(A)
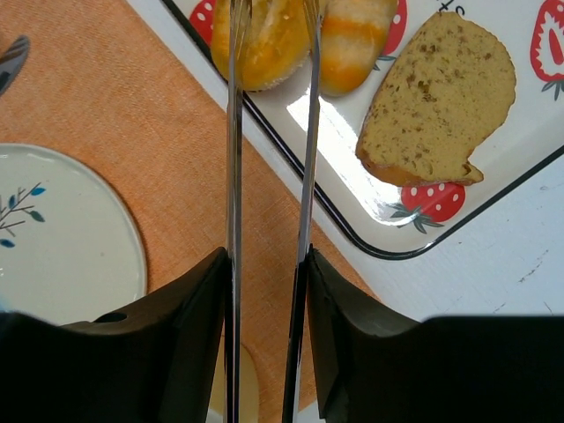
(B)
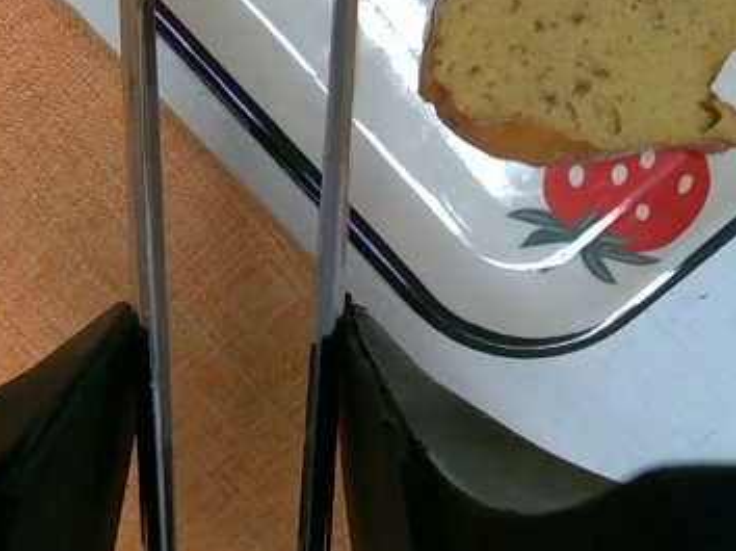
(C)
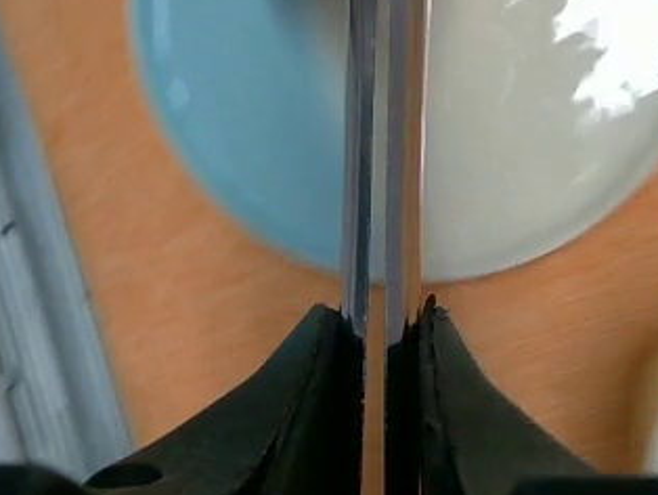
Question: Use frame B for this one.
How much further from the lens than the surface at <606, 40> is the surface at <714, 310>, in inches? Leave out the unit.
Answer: 1.8

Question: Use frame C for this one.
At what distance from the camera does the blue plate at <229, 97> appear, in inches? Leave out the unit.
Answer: 12.0

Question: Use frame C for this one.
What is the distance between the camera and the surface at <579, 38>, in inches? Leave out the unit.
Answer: 10.5

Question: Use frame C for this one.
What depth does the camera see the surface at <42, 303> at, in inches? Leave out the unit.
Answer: 13.7

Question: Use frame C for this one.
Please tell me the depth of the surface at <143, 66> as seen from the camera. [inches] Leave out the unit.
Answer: 12.1

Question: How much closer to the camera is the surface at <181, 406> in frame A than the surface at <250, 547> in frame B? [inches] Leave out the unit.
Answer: 7.3

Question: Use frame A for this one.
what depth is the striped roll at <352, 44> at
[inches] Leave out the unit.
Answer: 9.0

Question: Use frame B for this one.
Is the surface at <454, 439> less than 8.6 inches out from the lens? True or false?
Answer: true

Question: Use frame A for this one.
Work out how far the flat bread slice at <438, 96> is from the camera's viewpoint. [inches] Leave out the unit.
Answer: 9.3

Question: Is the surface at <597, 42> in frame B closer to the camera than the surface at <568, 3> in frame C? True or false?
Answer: true

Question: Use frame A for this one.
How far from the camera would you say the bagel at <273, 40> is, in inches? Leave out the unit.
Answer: 8.3

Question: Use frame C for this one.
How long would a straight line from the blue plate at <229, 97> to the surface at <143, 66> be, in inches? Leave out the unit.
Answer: 1.3

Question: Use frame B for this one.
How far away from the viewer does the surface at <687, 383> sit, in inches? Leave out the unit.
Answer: 10.7

